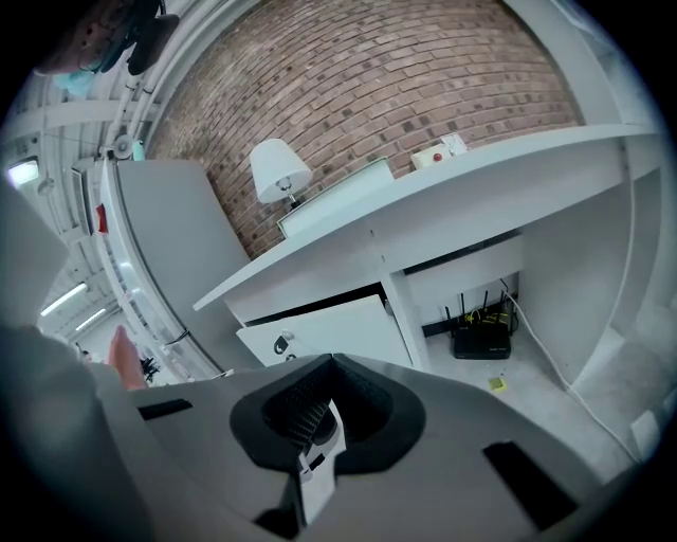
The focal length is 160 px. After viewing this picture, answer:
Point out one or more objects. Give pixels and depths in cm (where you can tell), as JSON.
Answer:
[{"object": "drawer", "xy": [329, 327]}, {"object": "black router", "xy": [480, 337], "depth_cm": 53.6}]

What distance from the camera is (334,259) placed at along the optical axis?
0.18 m

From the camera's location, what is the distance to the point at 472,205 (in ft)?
0.39

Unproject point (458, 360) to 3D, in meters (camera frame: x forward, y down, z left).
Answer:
(0.537, 0.365, -0.513)

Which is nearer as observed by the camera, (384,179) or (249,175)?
(384,179)

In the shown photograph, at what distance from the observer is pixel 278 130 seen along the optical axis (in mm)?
553

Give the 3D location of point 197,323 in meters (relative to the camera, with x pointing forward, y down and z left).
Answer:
(0.464, 0.180, 0.519)

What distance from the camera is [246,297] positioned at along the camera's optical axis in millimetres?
253

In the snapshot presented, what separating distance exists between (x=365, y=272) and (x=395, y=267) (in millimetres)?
33

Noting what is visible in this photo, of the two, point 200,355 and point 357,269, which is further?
point 200,355

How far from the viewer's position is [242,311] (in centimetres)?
27.9

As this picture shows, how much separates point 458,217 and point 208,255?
0.83 meters

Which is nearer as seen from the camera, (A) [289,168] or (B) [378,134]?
(A) [289,168]

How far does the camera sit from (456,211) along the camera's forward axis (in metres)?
0.13

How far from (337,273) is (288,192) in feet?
1.54

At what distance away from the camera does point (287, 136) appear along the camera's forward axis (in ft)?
1.84

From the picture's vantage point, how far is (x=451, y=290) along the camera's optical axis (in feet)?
1.81

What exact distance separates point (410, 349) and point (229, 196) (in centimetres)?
105.5
